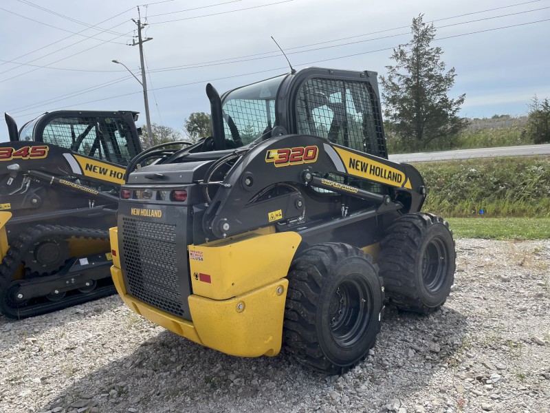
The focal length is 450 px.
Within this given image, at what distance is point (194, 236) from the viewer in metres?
3.00

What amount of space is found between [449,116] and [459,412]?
2885 cm

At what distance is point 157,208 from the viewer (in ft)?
10.7

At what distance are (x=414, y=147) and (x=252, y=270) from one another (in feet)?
91.0

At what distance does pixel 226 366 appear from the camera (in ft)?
12.1

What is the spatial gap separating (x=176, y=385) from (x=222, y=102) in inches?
104

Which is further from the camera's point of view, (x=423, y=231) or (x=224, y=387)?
(x=423, y=231)

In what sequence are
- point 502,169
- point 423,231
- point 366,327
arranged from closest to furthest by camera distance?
point 366,327, point 423,231, point 502,169

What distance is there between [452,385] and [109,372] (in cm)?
273

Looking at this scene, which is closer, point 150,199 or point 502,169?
point 150,199

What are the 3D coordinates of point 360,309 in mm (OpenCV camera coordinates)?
(696, 836, 3637)

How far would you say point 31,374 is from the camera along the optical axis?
389 centimetres

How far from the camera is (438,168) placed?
14422 millimetres

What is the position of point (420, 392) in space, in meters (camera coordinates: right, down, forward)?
(1.02, 1.30, 3.12)

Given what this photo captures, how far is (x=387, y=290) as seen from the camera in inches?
165

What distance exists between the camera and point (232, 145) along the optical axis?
14.0 feet

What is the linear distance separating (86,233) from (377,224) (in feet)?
12.3

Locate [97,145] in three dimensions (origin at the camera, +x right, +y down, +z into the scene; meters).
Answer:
(-2.67, -0.92, 6.74)

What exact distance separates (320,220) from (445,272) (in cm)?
169

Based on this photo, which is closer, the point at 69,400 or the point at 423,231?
the point at 69,400

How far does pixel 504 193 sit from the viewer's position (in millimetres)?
12391

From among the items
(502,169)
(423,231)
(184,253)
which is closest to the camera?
(184,253)

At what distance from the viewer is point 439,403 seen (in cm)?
299
